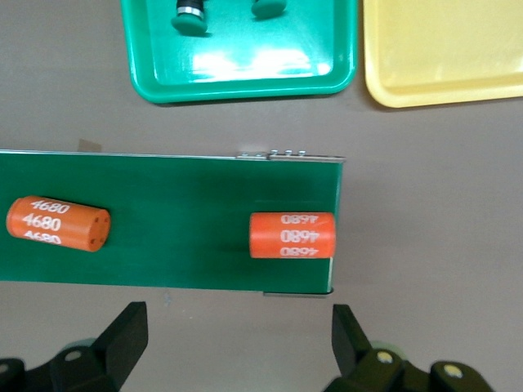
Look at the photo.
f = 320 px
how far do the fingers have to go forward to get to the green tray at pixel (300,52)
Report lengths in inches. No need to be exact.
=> 9 in from the fingertips.
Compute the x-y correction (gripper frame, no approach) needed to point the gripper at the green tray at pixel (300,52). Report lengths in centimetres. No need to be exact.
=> Shift 6 cm right and 20 cm up.
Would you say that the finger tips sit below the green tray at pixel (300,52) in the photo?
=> Yes.
